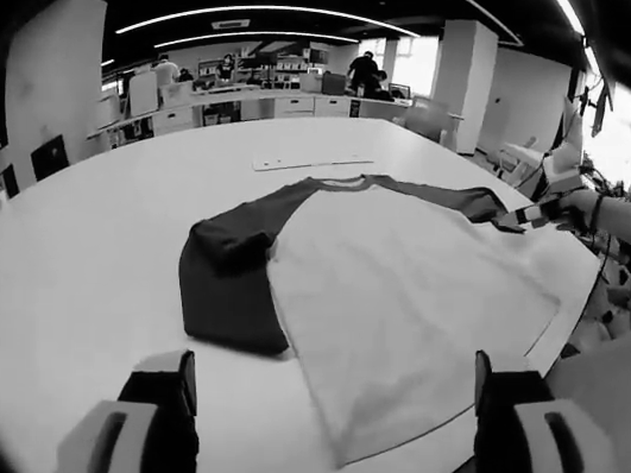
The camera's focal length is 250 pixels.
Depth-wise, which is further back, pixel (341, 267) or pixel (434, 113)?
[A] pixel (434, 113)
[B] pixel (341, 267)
A
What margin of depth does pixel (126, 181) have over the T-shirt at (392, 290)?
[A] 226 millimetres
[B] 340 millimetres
A
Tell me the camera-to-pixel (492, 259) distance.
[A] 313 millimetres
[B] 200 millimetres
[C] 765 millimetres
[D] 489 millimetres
A
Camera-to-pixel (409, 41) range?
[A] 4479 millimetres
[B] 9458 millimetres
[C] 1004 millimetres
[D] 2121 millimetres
A
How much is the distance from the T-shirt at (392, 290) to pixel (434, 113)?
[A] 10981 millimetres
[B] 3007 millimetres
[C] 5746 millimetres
B
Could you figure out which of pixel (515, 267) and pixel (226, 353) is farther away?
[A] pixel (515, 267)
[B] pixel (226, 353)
A
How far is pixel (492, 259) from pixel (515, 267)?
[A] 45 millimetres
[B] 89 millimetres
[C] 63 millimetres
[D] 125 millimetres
A
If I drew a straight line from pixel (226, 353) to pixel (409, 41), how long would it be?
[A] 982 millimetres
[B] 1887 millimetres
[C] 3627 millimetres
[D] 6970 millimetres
D
